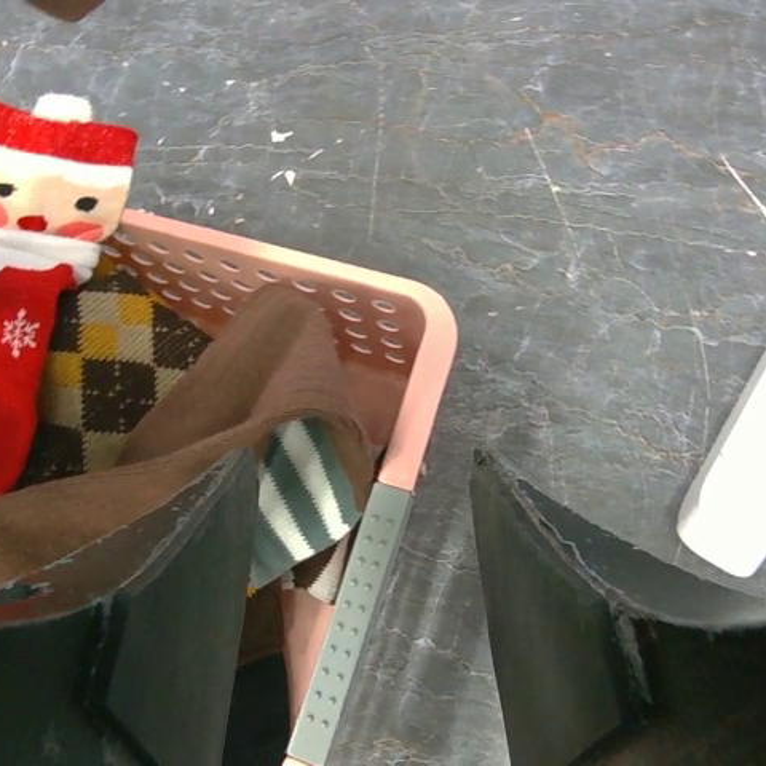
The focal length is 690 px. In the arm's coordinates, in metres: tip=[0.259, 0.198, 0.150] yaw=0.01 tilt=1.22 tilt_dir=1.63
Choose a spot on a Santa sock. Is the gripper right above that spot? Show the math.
Santa sock: pixel (23, 190)
Going straight down, the gripper lands at: (391, 504)
Error right in the picture ≈ -0.134 m
Error up in the picture ≈ 0.116 m
Picture right, in the arm's axes = (cos(yaw), sin(yaw)) = (cos(0.01), sin(0.01)) = (1.000, 0.010)
Picture up, in the arm's axes = (-sin(yaw), cos(yaw)) = (-0.010, 1.000)
Move = error right × picture right + error up × picture up = -0.134 × (1.000, 0.010) + 0.116 × (-0.010, 1.000) = (-0.135, 0.115) m
New position = tip + move = (0.259, 0.198) + (-0.135, 0.115) = (0.124, 0.313) m
Distance to move = √((-0.135)² + 0.115²) = 0.177 m
Lined up (within 0.02 m)? 0.177 ≥ 0.02, so no
